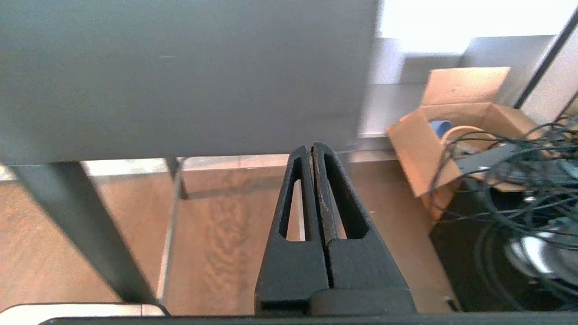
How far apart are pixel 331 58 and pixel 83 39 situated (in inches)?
7.30

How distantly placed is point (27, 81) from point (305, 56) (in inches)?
8.72

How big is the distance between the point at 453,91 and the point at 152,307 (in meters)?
0.984

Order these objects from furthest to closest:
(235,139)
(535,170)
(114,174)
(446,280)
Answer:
1. (114,174)
2. (446,280)
3. (535,170)
4. (235,139)

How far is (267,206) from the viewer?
0.919 metres

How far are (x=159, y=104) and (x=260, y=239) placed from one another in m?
0.648

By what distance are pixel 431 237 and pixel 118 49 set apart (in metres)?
0.871

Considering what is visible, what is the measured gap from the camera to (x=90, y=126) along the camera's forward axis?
26.0 centimetres

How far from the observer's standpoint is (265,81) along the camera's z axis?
0.802ft

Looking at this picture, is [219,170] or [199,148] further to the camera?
[219,170]

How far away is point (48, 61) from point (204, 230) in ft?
2.299

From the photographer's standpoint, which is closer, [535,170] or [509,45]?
[535,170]

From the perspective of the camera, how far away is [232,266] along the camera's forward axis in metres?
0.779

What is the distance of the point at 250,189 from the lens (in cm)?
96.6

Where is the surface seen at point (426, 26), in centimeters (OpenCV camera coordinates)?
(36.8, -37.3, 78.9)

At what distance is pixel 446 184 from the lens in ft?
2.401

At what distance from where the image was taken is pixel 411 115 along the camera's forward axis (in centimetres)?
93.4

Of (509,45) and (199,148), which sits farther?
(509,45)

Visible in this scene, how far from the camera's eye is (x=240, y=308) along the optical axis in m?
0.707

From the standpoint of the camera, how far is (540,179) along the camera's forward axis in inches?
22.37

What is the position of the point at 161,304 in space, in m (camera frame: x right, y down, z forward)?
(-0.267, 0.291, 0.590)

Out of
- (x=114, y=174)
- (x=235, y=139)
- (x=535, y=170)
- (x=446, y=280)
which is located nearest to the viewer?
(x=235, y=139)

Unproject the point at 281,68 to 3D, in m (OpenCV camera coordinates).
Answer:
(-0.009, -0.077, 0.237)
